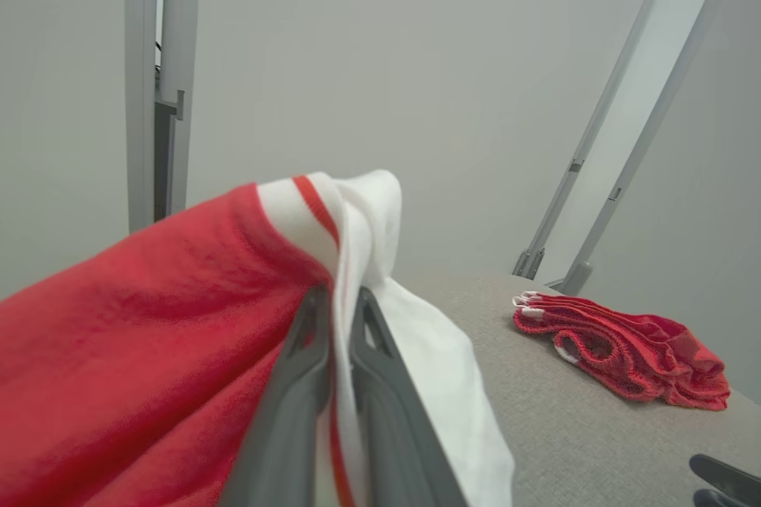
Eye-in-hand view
(1) How much jaw opening does the garment @ (638, 352) require? (in inches) No need to be exact.
Solution: 3
(2) From where this photo was taken, how far away is the garment @ (638, 352)? (in inches) No need to be exact.
Solution: 13
